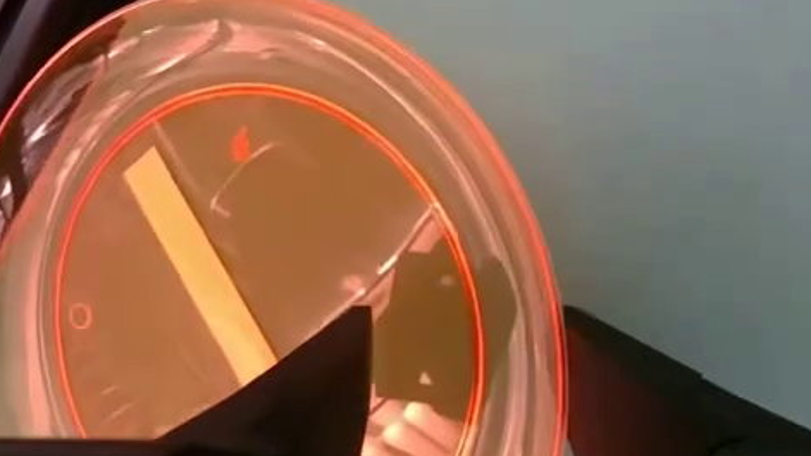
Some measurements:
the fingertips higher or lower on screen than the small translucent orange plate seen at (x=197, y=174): lower
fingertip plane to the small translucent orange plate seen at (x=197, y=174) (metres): 0.02
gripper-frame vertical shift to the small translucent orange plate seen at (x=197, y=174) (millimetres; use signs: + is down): -26
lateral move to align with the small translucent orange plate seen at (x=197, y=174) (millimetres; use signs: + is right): -55
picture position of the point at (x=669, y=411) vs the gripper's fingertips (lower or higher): lower
